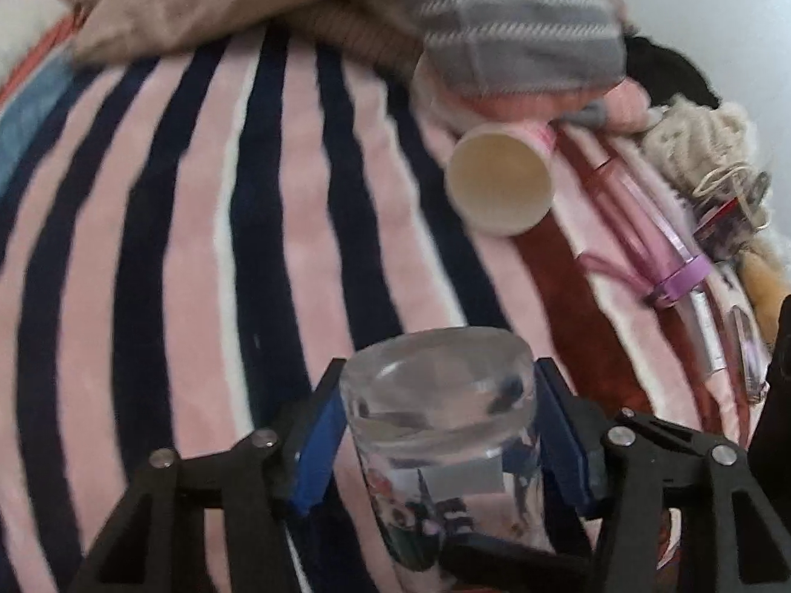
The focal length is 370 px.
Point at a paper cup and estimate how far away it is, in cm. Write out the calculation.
Location: (498, 184)
Edge pixels: (445, 176), (552, 180)
Size in pixels = sqrt((552 - 445)**2 + (180 - 176)**2) = 107 px
Actual size ~ 8.0 cm
Depth = focal length * actual size / size in pixels = 370 * 8.0 / 107 = 27.7 cm
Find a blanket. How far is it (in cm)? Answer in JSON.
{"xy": [179, 233], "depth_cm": 17.7}
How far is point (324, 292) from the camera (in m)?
0.206
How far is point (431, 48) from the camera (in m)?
0.337
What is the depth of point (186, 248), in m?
0.175
